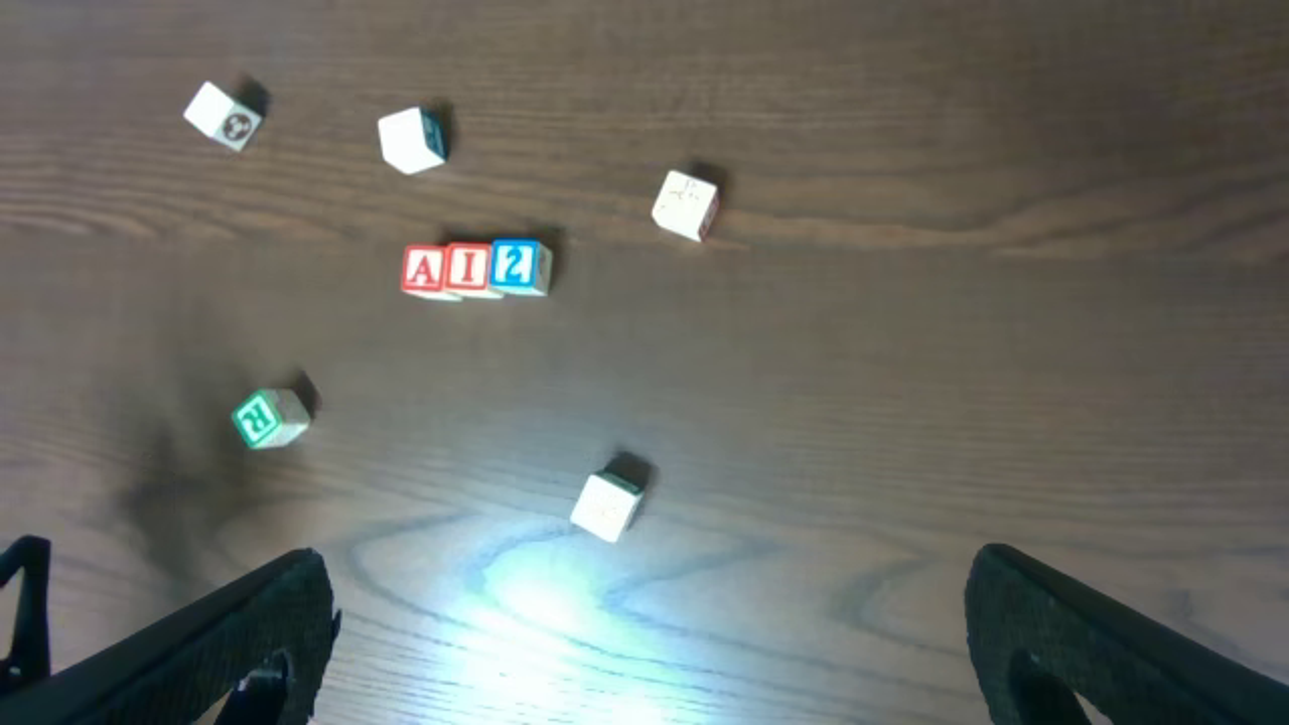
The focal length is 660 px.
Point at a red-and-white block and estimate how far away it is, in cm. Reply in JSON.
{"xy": [423, 258], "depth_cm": 41.8}
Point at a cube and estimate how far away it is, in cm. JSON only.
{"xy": [413, 148], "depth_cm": 42.5}
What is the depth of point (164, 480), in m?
0.480
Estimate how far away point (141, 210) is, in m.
0.501
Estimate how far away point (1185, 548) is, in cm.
34.9
